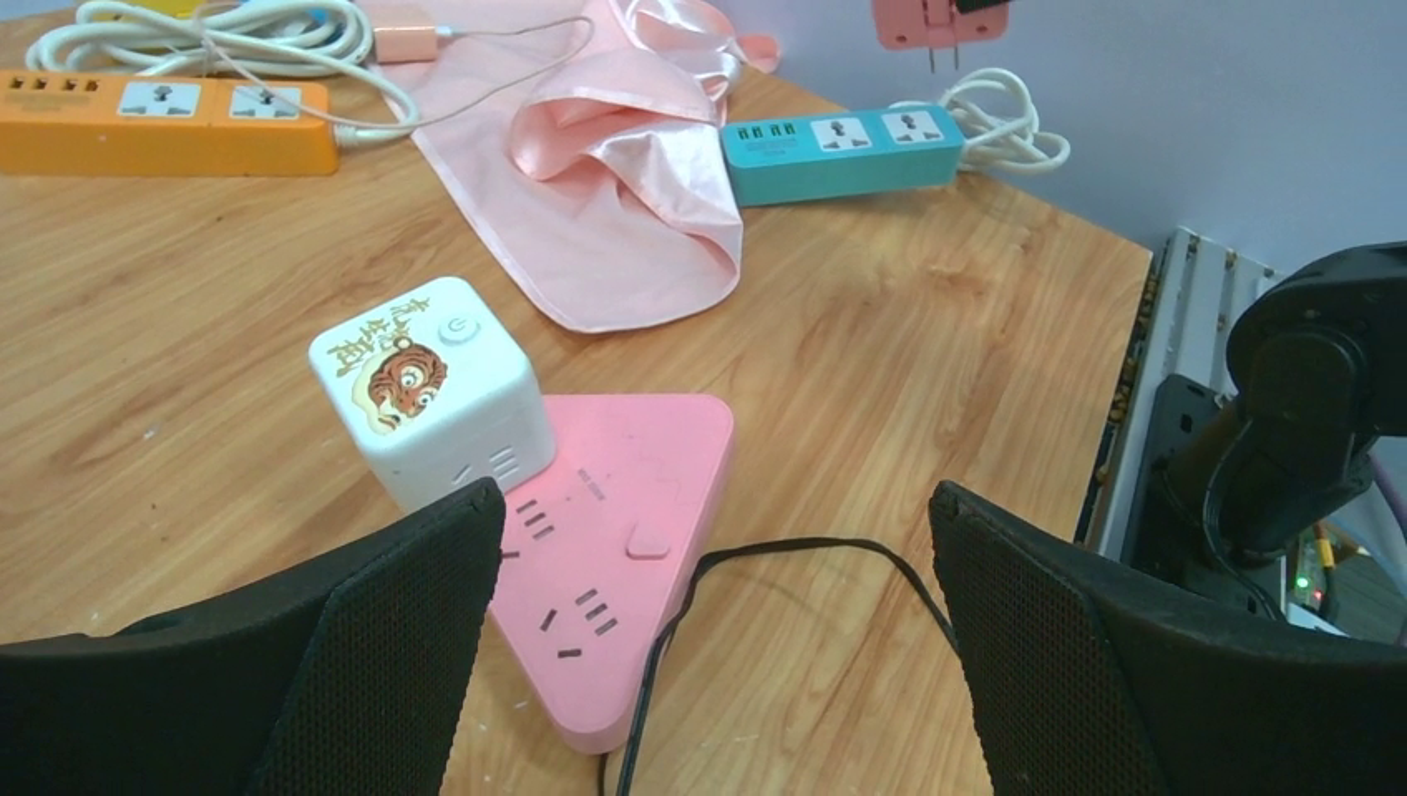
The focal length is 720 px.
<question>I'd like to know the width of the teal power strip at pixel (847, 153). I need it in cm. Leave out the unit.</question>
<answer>5.6</answer>
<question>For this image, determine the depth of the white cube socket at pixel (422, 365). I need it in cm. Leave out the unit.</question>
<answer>22.1</answer>
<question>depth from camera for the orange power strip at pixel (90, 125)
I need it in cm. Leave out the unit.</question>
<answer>35.9</answer>
